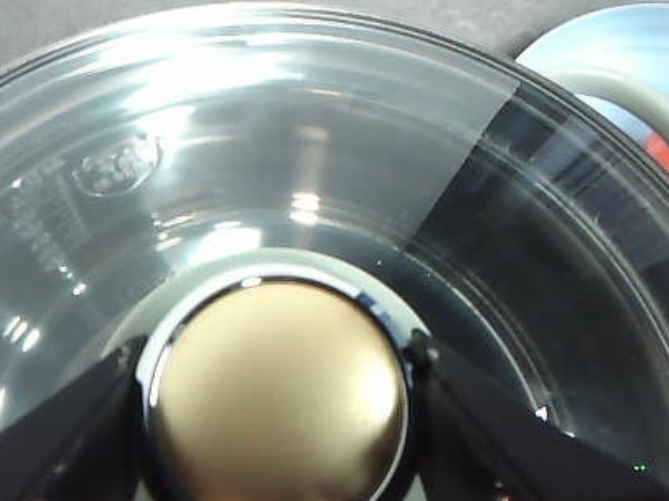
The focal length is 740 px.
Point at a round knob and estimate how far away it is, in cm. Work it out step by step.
Location: (282, 407)
Endpoints: (159, 386), (404, 433)
Apparent size = sqrt((404 - 159)**2 + (433 - 386)**2) = 249 px
Physical size ~ 3.8 cm
Depth = focal length * physical size / apparent size = 740 * 3.8 / 249 = 11.3 cm
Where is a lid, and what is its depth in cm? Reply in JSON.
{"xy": [161, 147], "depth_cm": 21.8}
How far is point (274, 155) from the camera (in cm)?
22.6
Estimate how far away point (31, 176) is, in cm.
20.6
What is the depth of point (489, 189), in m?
0.22
